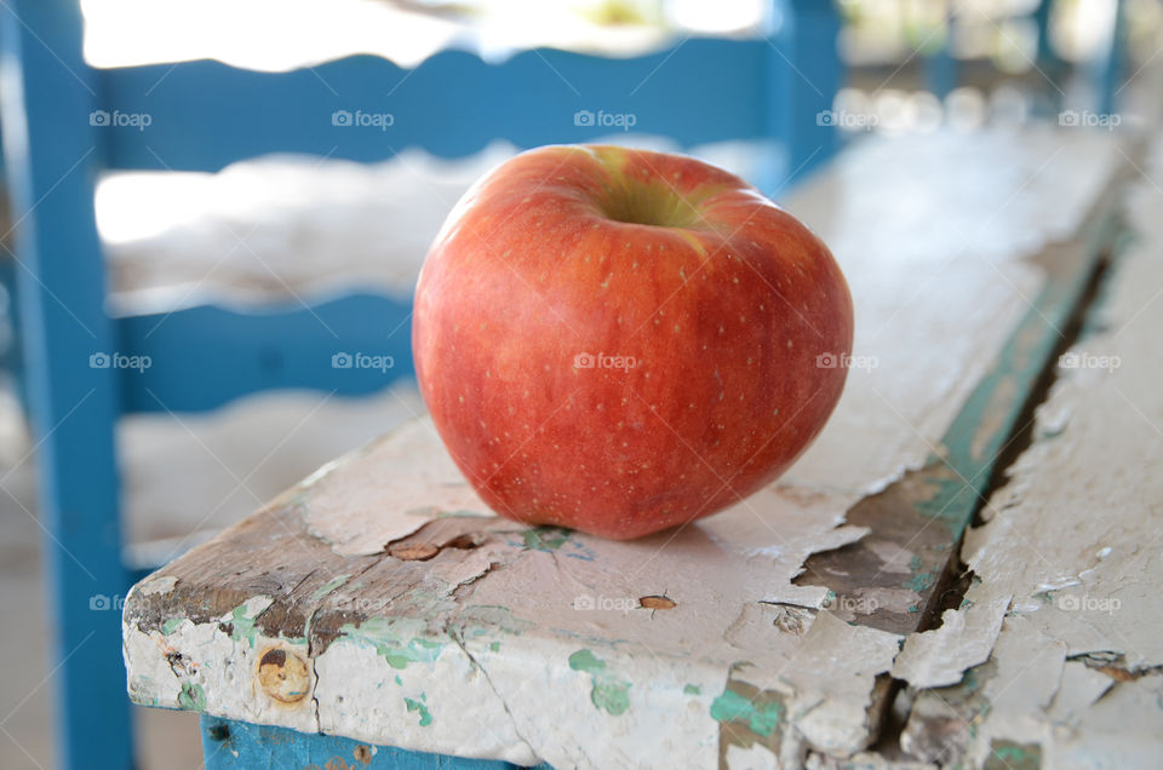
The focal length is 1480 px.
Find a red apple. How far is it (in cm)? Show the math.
Position in the image: (624, 338)
Opposite edges: (413, 331), (849, 345)
Span in pixels = √((849 - 413)² + (345 - 331)²) = 436 px
True span ≈ 7.9 cm
Depth = focal length × true span / span in pixels = 1480 × 7.9 / 436 = 26.8 cm
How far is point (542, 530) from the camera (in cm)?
29.1
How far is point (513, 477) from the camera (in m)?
0.278
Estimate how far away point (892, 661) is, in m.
0.234
